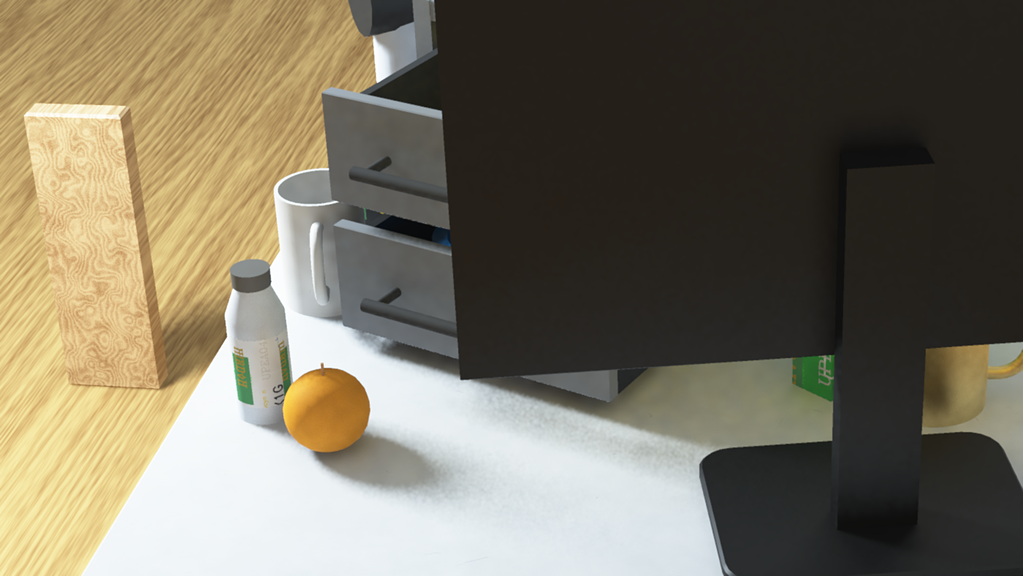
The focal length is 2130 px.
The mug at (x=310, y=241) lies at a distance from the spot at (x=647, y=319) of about 0.41 m.
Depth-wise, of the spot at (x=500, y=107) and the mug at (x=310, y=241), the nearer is the spot at (x=500, y=107).
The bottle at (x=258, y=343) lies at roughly 1.59 m from the camera.
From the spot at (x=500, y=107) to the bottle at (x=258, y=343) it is 0.36 m.
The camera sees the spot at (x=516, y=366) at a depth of 1.41 m.
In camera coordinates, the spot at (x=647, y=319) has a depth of 1.39 m.
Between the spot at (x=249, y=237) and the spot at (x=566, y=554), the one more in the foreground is the spot at (x=566, y=554).
